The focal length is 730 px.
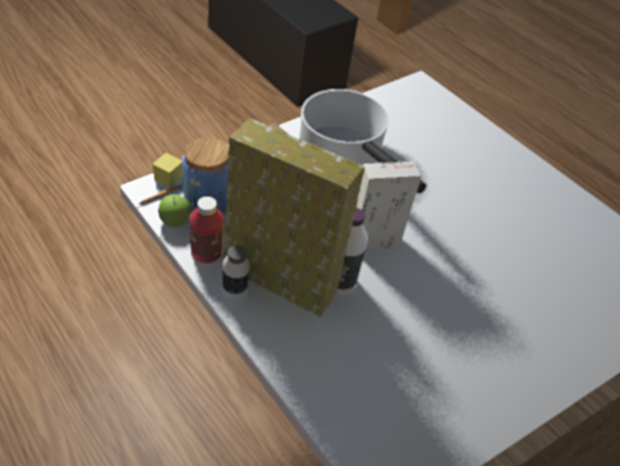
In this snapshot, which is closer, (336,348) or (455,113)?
(336,348)

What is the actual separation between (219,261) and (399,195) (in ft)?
1.079

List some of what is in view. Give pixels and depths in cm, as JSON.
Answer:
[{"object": "pot", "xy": [348, 126], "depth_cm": 157.1}, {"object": "block", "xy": [168, 170], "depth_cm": 137.0}, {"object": "bottle", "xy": [206, 232], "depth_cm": 122.0}, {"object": "jar", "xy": [206, 172], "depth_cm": 126.8}]

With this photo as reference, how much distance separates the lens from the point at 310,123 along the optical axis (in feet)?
5.035

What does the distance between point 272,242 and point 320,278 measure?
3.67 inches

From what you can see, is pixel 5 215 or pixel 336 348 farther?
pixel 5 215

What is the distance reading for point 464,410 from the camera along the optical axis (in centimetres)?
113.8

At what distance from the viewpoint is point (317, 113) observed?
153.2cm

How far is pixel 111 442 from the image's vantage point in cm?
170.9

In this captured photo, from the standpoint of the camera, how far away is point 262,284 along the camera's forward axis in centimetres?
124.9

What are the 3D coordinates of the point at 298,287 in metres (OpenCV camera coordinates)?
(-0.019, 0.089, 1.204)

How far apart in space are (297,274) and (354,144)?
33.5cm

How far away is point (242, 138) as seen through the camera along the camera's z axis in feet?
3.500

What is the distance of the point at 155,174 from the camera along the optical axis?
1396mm

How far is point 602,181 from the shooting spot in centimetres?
258.2

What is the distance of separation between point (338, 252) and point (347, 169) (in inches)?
5.92

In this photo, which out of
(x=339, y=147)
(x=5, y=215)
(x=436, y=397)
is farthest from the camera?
(x=5, y=215)

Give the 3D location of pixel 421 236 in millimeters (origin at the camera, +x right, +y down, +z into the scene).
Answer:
(202, 6, 1383)
